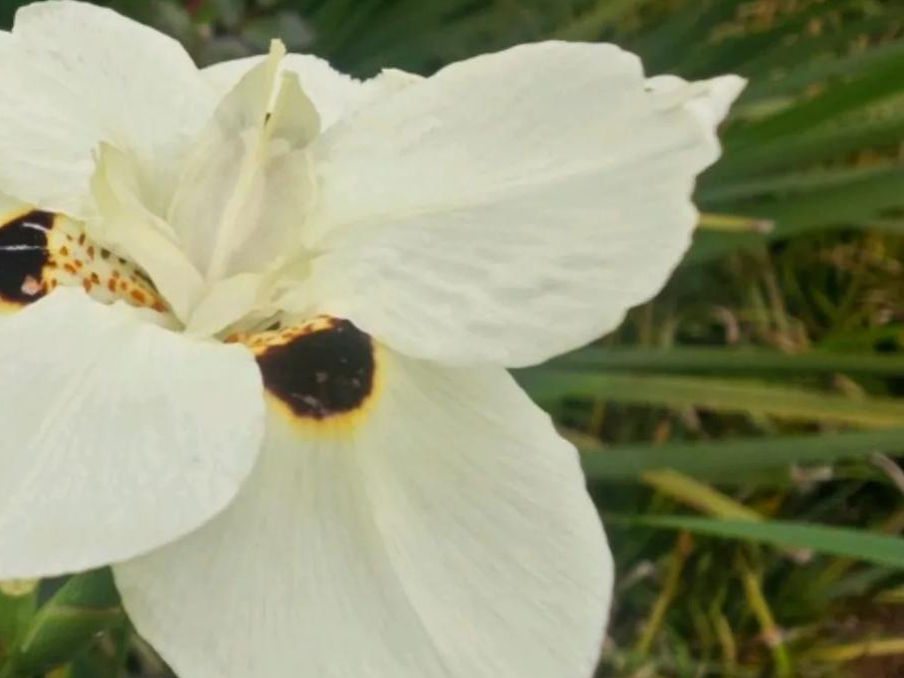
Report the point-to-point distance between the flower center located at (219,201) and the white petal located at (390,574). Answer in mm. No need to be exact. 26 mm.
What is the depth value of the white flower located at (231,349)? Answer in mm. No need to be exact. 119 mm.
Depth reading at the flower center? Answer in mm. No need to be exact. 123 mm.
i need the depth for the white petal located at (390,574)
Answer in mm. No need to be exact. 120 mm.
